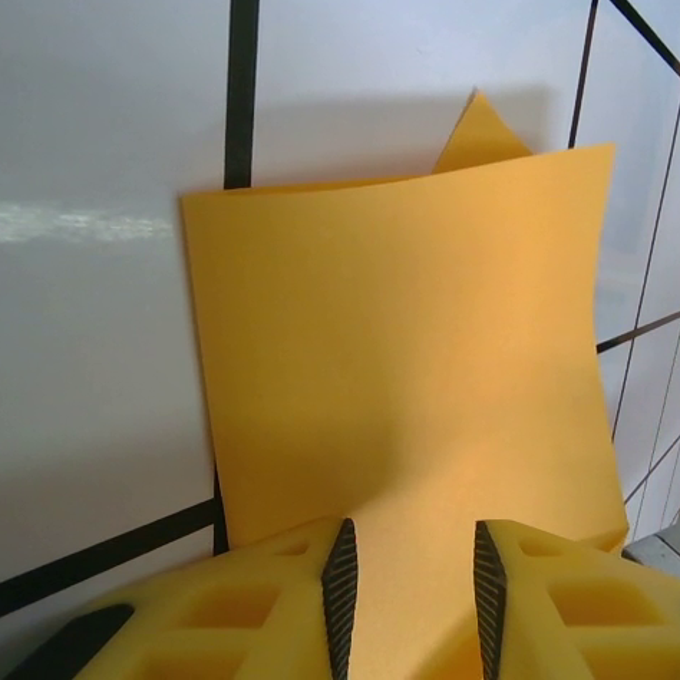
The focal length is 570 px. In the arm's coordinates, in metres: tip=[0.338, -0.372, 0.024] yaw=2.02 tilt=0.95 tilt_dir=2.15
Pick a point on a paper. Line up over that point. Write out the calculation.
Paper: at (400, 367)
Spot straight below the gripper: (376, 526)
Gap right in the picture ≈ 0.006 m
Gap up in the picture ≈ 0.027 m
Picture right, in the arm's axes = (cos(yaw), sin(yaw)) = (cos(2.02), sin(2.02)) = (-0.434, 0.901)
Picture up, in the arm's axes = (-sin(yaw), cos(yaw)) = (-0.901, -0.434)
Move = gap right × picture right + gap up × picture up = 0.006 × (-0.434, 0.901) + 0.027 × (-0.901, -0.434) = (-0.027, -0.006) m
New position = tip + move = (0.338, -0.372) + (-0.027, -0.006) = (0.311, -0.378) m
Distance to move = √((-0.027)² + (-0.006)²) = 0.028 m
Lined up to begin with (within 0.02 m)? 0.028 ≥ 0.02, so no
